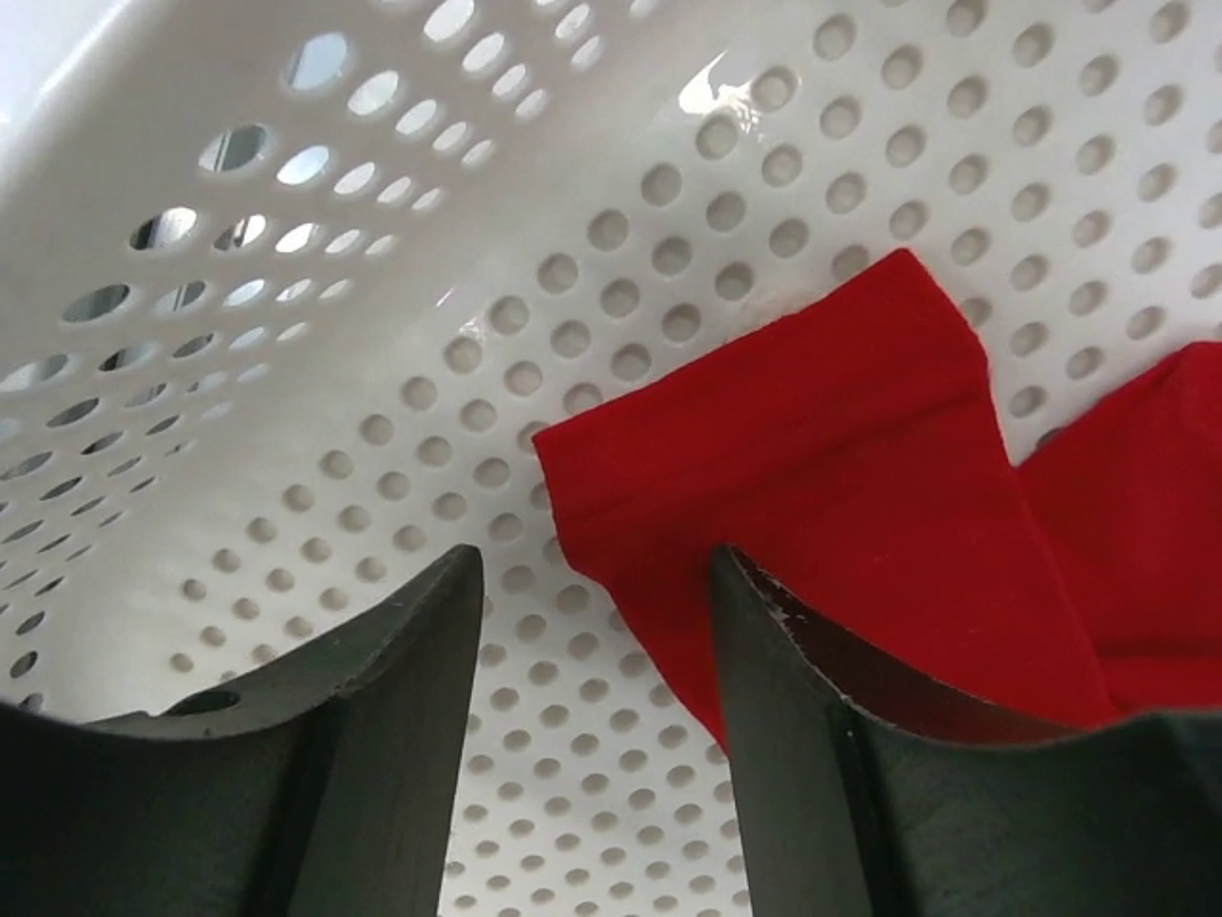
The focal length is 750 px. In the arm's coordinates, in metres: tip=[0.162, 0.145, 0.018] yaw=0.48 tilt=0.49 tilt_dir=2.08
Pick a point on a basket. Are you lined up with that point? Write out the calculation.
Basket: at (287, 287)
Where the gripper would land: (592, 566)
Gap right in the image ≈ -0.043 m
Gap up in the image ≈ 0.058 m
Image right, in the arm's axes = (cos(yaw), sin(yaw)) = (cos(0.48), sin(0.48)) = (0.887, 0.462)
Image up, in the arm's axes = (-sin(yaw), cos(yaw)) = (-0.462, 0.887)
Move = gap right × image right + gap up × image up = -0.043 × (0.887, 0.462) + 0.058 × (-0.462, 0.887) = (-0.065, 0.032) m
New position = tip + move = (0.162, 0.145) + (-0.065, 0.032) = (0.097, 0.177) m
Length of the move = √((-0.065)² + 0.032²) = 0.072 m
Lined up (within 0.02 m)? 0.072 ≥ 0.02, so no
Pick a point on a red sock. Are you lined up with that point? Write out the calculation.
Red sock: at (802, 497)
Where the gripper would land: (592, 566)
Gap right in the image ≈ 0.040 m
Gap up in the image ≈ 0.016 m
Image right, in the arm's axes = (cos(yaw), sin(yaw)) = (cos(0.48), sin(0.48)) = (0.887, 0.462)
Image up, in the arm's axes = (-sin(yaw), cos(yaw)) = (-0.462, 0.887)
Move = gap right × image right + gap up × image up = 0.040 × (0.887, 0.462) + 0.016 × (-0.462, 0.887) = (0.028, 0.033) m
New position = tip + move = (0.162, 0.145) + (0.028, 0.033) = (0.190, 0.178) m
Length of the move = √(0.028² + 0.033²) = 0.043 m
Lined up (within 0.02 m)? 0.043 ≥ 0.02, so no
